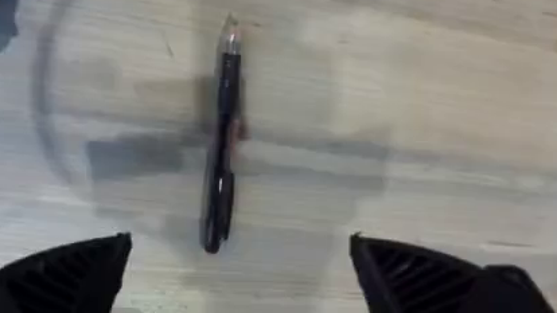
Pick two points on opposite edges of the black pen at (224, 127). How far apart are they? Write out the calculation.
True size ~ 14.4 cm
Opposite edges: (213, 253), (235, 19)
Size in pixels = sqrt((235 - 213)**2 + (253 - 19)**2) = 235 px
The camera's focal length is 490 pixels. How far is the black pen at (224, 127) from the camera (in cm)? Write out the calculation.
Depth = focal length * true size / size in pixels = 490 * 14.4 / 235 = 30.0 cm
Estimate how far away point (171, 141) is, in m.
0.298
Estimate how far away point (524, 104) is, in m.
0.331
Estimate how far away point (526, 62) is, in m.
0.319
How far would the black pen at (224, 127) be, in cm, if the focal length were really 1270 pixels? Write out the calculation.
Depth = focal length * true size / size in pixels = 1270 * 14.4 / 235 = 77.8 cm
